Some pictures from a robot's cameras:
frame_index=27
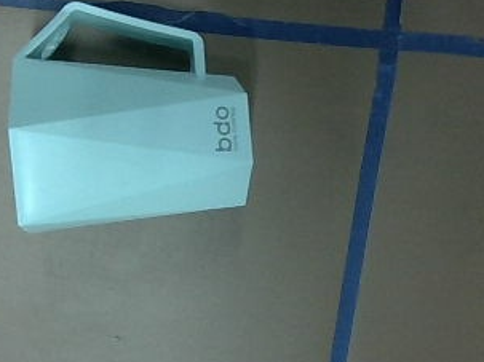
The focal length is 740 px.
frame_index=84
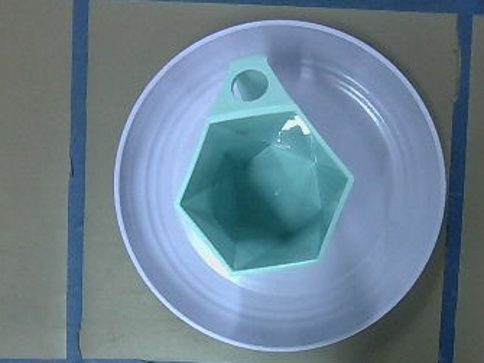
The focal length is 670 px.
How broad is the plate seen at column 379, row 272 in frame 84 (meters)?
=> 0.202 m
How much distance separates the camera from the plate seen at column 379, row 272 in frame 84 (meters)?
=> 0.425 m
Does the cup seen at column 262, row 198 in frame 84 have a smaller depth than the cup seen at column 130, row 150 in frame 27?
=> no
